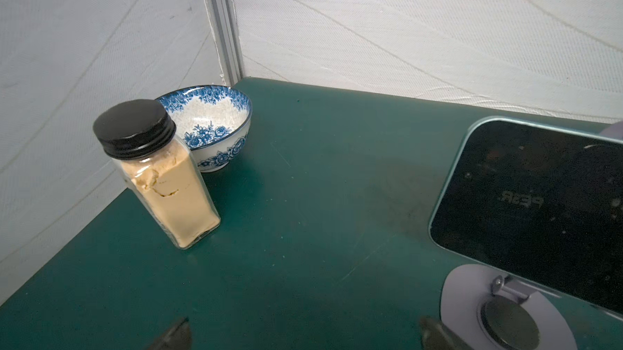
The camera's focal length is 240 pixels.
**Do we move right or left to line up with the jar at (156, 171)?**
left

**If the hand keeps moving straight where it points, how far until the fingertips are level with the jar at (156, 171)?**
8.6 centimetres

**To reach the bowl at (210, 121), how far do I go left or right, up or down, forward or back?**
11.7 centimetres left, 3.5 centimetres up, 24.9 centimetres forward

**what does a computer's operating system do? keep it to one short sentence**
it manages the hardware and lets other programs run.

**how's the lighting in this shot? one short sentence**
it's a bit dim overall, but everything on the table is still easy to make out.

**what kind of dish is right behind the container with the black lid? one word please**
bowl

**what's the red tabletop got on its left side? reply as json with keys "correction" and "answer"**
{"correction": "the tabletop is dark green, not red", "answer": "a black-lidded jar and a blue and white bowl"}

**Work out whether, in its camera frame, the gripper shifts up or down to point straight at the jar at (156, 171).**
up

